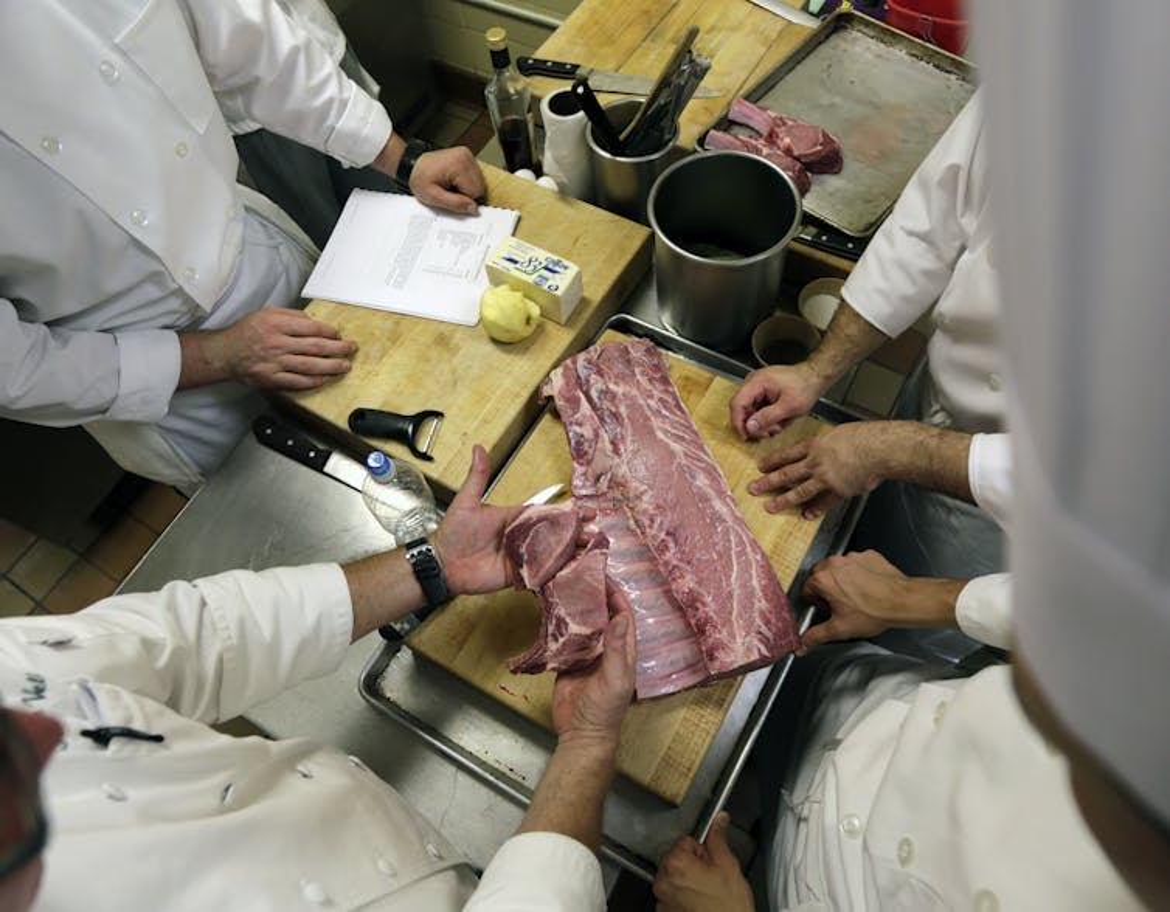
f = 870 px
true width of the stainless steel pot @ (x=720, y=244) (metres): 0.17
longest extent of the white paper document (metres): 0.28
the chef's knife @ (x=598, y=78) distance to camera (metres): 1.31
